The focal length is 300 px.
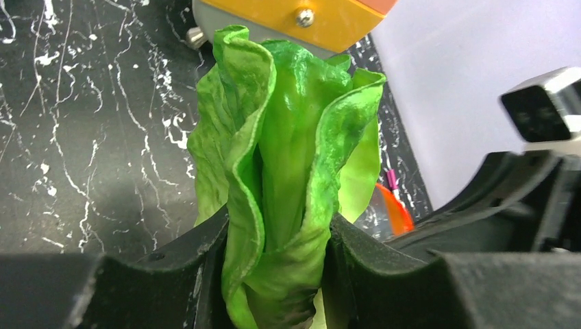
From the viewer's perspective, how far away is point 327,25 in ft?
1.19

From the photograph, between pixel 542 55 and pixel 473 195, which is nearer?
pixel 473 195

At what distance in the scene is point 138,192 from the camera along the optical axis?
0.30 metres

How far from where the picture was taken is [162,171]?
324mm

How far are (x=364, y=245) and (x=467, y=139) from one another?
65.3 centimetres

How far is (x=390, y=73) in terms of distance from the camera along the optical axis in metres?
0.72

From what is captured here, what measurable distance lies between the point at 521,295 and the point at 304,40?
393 mm

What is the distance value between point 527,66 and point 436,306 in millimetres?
686

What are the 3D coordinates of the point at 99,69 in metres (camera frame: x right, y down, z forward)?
(-0.199, -0.104, 0.313)

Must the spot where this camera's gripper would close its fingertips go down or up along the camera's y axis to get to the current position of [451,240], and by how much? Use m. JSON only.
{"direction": "down", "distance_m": 0.025}

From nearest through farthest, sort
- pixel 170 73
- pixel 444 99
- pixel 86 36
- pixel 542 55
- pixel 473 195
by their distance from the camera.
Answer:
1. pixel 473 195
2. pixel 86 36
3. pixel 170 73
4. pixel 542 55
5. pixel 444 99

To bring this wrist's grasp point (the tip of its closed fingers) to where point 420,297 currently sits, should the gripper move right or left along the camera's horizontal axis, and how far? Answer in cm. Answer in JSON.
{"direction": "right", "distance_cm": 2.2}

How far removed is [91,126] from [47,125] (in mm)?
35

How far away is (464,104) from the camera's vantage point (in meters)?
0.62

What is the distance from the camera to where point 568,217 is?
0.16 m

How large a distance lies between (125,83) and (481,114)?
64.1 centimetres

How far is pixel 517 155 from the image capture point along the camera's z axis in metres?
0.19

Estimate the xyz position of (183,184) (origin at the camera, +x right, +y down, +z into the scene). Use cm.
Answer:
(-11.5, 2.0, 33.5)

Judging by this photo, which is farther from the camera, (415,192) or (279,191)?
(415,192)

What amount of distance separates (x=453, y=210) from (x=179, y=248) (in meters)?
0.17

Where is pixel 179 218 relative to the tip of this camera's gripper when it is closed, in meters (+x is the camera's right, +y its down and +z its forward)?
(-0.113, 0.037, 0.172)

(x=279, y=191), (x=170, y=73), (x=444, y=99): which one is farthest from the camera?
(x=444, y=99)

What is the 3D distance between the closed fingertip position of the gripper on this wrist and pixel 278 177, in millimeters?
71

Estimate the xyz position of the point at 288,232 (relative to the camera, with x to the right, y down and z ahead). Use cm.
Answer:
(0.1, 1.7, 7.9)

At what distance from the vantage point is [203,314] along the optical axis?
0.08m

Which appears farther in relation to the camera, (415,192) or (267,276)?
(415,192)

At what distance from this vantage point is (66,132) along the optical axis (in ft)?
0.92
